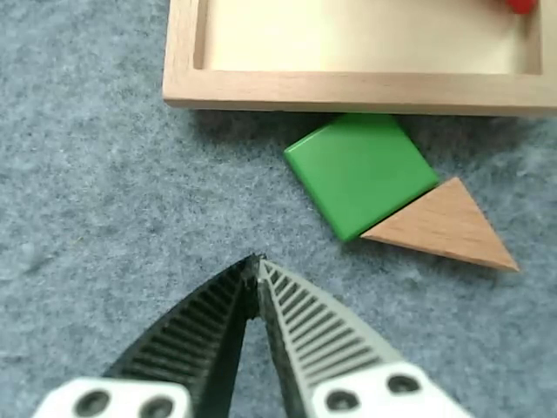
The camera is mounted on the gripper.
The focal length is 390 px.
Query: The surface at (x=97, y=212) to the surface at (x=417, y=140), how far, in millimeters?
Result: Best guess: 113 mm.
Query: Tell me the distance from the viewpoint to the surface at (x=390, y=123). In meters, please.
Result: 0.123 m from the camera.
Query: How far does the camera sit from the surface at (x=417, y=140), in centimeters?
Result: Roughly 13.0 cm.
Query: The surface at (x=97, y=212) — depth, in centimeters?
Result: Roughly 14.0 cm.
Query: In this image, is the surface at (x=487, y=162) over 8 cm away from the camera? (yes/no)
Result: Yes.
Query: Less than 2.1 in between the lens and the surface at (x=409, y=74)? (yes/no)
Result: No.
